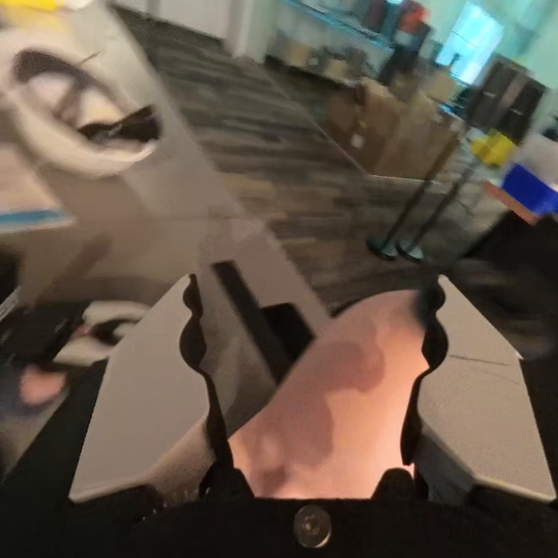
So which is further, the surface at <271, 77> or the surface at <253, 114>? Answer in a sentence.
=> The surface at <271, 77> is further away.
How far back from the lens is the surface at <64, 214> in m? Answer in a sentence.
=> It's about 0.64 m away.
What's the as-the-crow-flies distance from the surface at <242, 13> to the surface at <64, 214> in m? Tell me briefly.
=> Somewhere around 4.99 m.
Quick one: depth of the surface at <242, 13> in m? Answer in a sentence.
=> That's 4.46 m.
